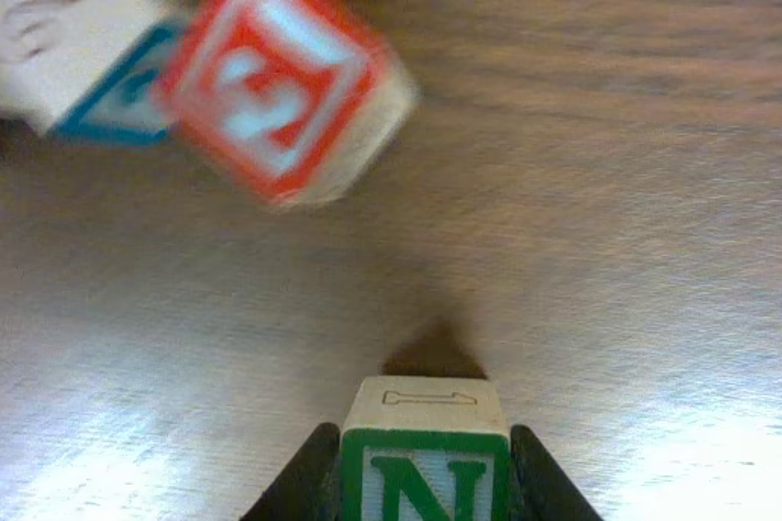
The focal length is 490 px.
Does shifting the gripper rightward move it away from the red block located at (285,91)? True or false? true
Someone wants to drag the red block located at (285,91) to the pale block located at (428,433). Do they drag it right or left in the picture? right
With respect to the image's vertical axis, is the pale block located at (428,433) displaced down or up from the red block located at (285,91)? down
